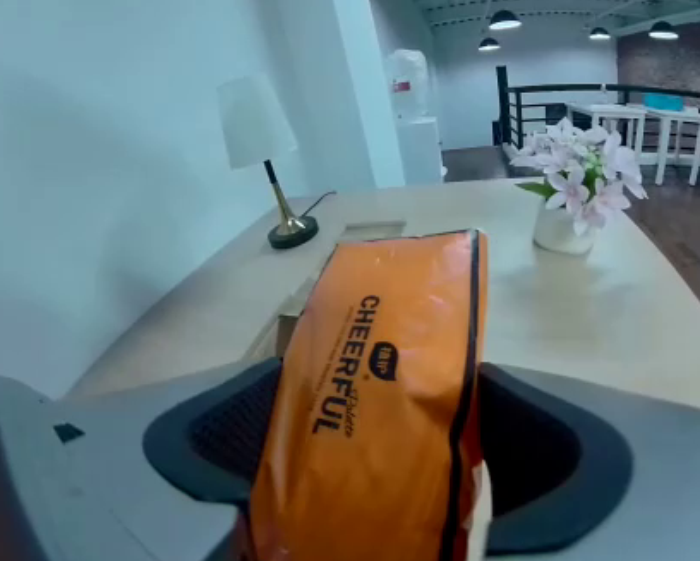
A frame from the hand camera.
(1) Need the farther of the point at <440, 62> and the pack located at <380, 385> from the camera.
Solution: the point at <440, 62>
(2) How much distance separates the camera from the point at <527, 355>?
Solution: around 24.8 centimeters
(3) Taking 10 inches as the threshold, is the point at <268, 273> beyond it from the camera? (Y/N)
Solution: Y
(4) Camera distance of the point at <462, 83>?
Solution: around 395.8 centimeters
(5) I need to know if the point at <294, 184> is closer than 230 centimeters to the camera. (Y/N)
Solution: Y
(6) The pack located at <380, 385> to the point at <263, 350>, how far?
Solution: around 20.3 centimeters
